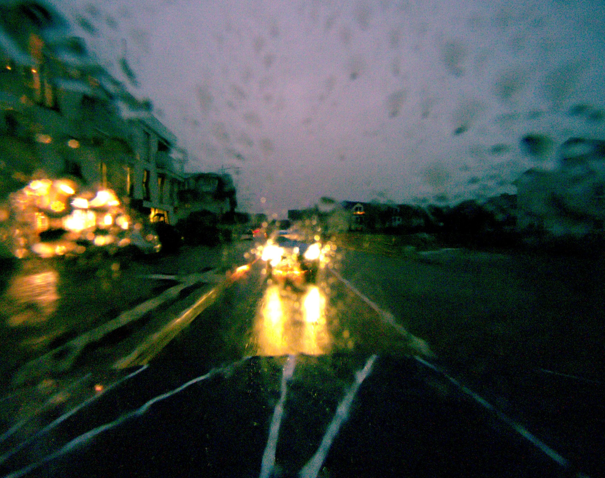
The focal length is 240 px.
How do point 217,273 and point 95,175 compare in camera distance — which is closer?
point 217,273

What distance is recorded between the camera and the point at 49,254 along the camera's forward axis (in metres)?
9.10

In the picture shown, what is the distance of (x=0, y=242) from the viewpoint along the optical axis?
8.53 meters

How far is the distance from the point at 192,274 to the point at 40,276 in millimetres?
4215

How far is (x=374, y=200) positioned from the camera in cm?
6185

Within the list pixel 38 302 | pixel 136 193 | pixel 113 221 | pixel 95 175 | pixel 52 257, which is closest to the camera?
pixel 38 302

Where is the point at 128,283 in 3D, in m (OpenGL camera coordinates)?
(-4.85, -1.24, -6.61)

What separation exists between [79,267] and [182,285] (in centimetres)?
496

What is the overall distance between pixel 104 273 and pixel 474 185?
19.4m

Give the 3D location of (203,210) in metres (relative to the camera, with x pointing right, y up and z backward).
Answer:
(-15.09, 4.24, -36.01)

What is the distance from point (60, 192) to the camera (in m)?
10.8

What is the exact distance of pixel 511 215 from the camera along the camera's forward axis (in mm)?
35353

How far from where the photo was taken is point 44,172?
1025 cm

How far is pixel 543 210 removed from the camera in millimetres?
25182

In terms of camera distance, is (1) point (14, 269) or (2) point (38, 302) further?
(1) point (14, 269)

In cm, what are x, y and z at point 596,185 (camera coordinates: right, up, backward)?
(2469, 453, -2151)

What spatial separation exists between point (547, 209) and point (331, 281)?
2886 centimetres

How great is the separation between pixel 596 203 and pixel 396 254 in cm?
2092

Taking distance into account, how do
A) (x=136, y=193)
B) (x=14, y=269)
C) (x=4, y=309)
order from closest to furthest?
(x=4, y=309) < (x=14, y=269) < (x=136, y=193)

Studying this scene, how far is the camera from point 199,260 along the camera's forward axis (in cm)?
1173

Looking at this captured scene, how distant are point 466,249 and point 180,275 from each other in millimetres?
16139

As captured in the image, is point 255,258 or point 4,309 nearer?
point 4,309

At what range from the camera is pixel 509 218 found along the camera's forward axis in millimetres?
35138
